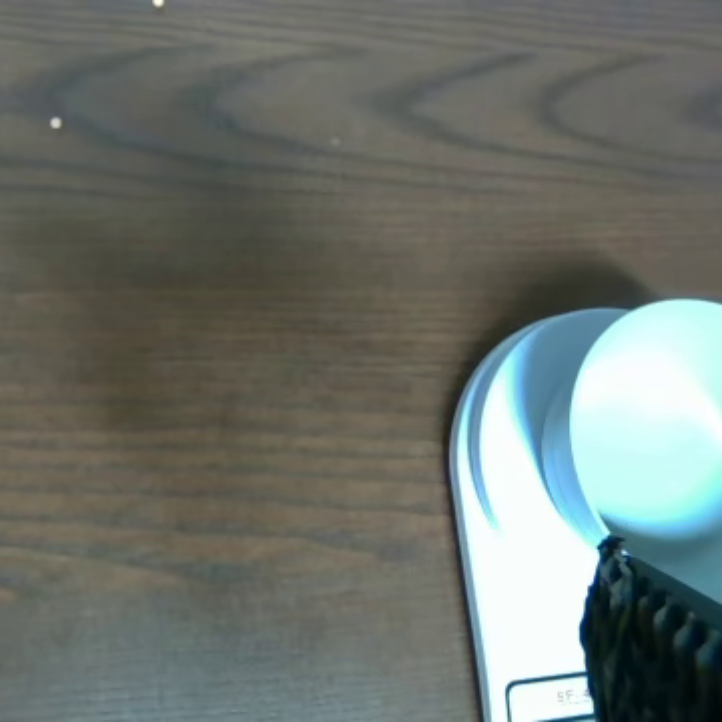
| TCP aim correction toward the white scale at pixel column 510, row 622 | 96 mm to the right, then 149 mm down |
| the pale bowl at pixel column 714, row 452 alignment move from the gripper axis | 193 mm to the right, then 92 mm down |
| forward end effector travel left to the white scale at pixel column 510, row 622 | 129 mm |
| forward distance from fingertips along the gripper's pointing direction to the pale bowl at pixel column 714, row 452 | 173 mm |
